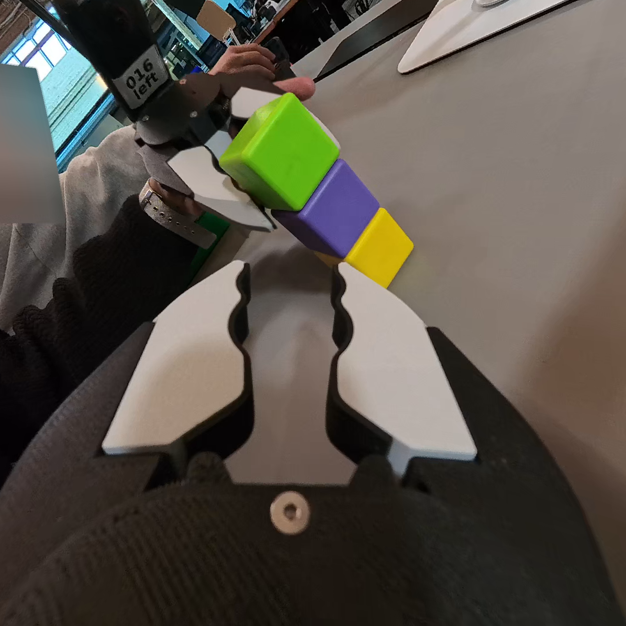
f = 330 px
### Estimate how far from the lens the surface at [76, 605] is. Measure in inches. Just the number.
1.7

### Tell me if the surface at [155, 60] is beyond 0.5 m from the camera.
No.

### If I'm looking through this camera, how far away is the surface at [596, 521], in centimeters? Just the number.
11.9

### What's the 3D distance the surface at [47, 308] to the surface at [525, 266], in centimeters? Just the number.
43.1

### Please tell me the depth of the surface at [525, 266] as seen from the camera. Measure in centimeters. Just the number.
17.1

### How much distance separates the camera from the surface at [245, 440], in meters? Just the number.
0.079

